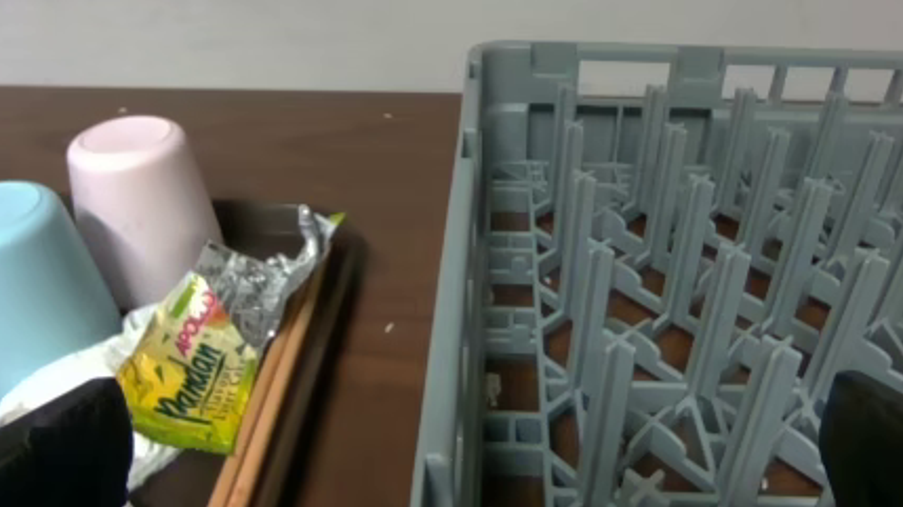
If you want to line up with the snack wrapper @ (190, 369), is it a left or a right move?
[A] right
[B] left

B

What is the distance that the fingertips are from the blue cup @ (15, 301)?
[A] 1 inch
[B] 11 inches
[C] 5 inches
[D] 2 inches

B

Along the approach direction, how far must the gripper still advance to reach the snack wrapper?
[A] 49 inches
[B] 13 inches
[C] 25 inches
[D] 7 inches

D

